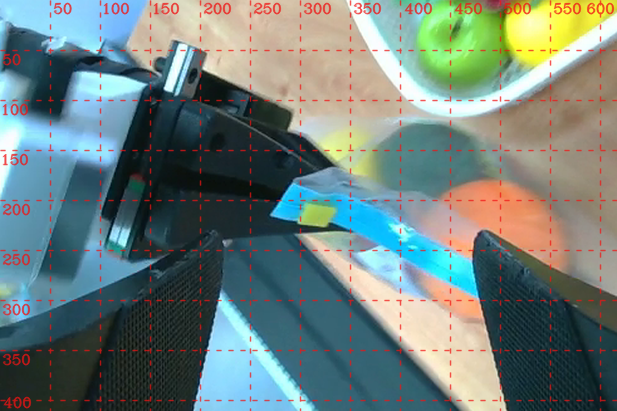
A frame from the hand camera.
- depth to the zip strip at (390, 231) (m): 0.207
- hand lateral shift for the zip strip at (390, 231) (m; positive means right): 0.017
